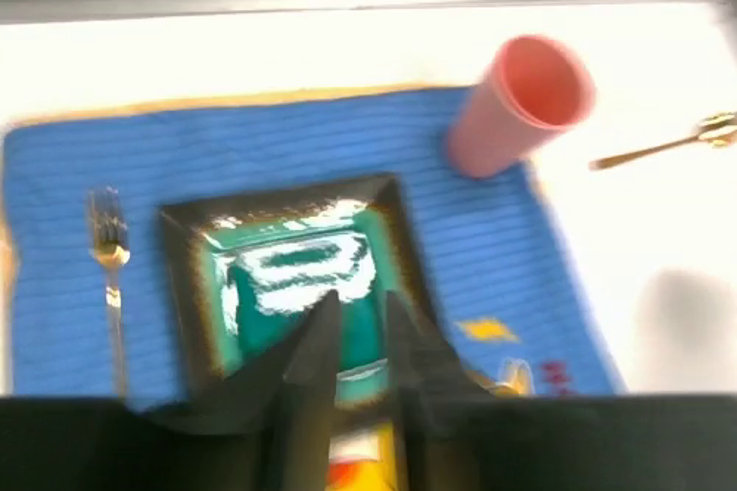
1. The spoon or the cup, which one's closer?
[1] the spoon
[2] the cup
2
2. For a two-finger grasp, how wide is the cup?
[1] 7.5 cm
[2] 3.7 cm
1
3. The length of the cup is what?
[1] 19.1 cm
[2] 40.5 cm
[3] 27.8 cm
[4] 13.1 cm
4
